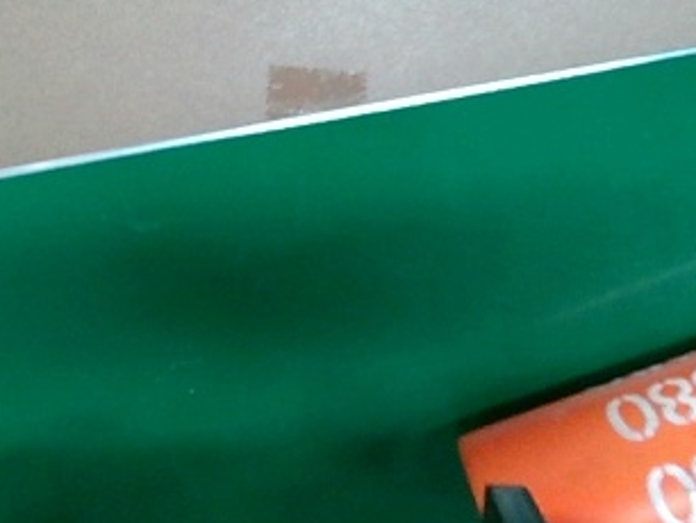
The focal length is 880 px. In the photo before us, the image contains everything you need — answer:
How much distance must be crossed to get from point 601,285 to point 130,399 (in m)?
0.109

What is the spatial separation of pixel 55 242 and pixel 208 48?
8.7 centimetres

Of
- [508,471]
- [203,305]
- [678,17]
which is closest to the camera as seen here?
[508,471]

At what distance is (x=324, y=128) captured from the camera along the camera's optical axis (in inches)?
7.51

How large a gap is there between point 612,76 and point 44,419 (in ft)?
0.489

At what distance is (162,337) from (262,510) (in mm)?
47

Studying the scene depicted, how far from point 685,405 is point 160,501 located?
117 mm

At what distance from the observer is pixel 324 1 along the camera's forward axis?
0.253 m

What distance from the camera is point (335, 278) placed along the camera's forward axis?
0.197m

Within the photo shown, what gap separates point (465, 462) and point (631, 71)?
0.089 m

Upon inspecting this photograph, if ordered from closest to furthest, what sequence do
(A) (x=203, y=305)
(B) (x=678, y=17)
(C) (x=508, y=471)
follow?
(C) (x=508, y=471)
(A) (x=203, y=305)
(B) (x=678, y=17)

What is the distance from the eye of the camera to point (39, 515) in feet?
0.686

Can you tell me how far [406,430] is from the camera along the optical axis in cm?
20.4

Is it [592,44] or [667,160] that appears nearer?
[667,160]

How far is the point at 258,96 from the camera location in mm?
258

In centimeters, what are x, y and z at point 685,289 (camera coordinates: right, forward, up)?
(7.3, 19.7, -0.6)

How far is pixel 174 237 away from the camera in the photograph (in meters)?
0.196

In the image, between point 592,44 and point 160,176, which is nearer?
point 160,176

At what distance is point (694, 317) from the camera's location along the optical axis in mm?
198

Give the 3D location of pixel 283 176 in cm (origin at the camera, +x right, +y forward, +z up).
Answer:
(-1.5, 19.3, 1.9)

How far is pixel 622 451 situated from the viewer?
0.570 feet

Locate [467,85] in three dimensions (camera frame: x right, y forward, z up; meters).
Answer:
(0.035, 0.258, 0.052)
